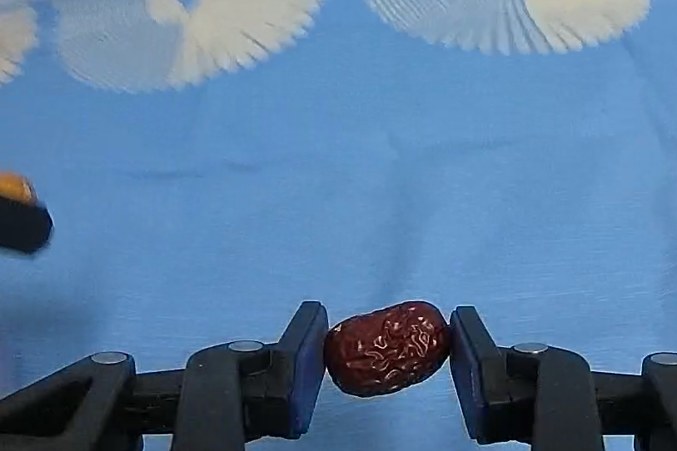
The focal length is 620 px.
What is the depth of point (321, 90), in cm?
44.6
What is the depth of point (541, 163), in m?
0.366
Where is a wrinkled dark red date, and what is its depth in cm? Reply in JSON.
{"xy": [388, 347], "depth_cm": 13.1}
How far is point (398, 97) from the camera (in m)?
0.432
